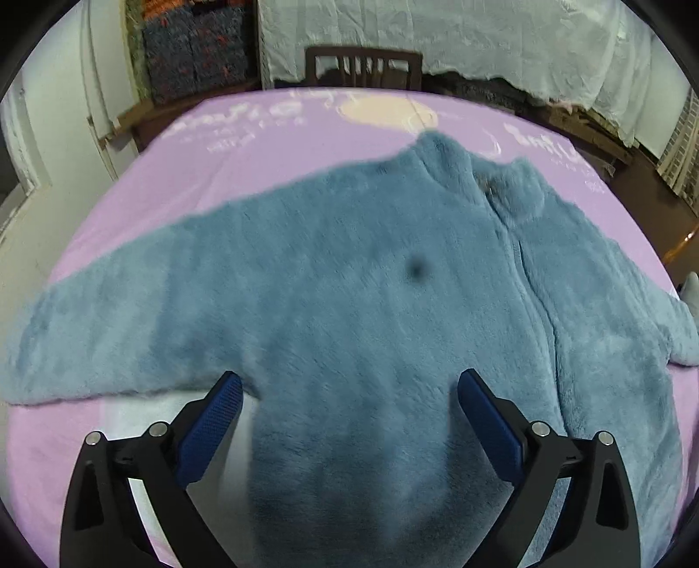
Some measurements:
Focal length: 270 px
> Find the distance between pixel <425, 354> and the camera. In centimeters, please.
12.0 centimeters.
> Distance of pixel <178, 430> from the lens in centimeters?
6.4 centimeters.
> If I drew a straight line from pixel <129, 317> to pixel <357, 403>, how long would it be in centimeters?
13.3 centimeters.
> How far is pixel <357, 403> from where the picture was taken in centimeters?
10.5 centimeters.
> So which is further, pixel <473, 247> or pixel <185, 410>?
Pixel <473, 247>.
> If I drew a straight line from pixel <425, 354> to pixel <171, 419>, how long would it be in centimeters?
12.7 centimeters.
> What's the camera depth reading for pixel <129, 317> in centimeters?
11.5 centimeters.
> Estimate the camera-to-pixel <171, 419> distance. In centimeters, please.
9.9 centimeters.
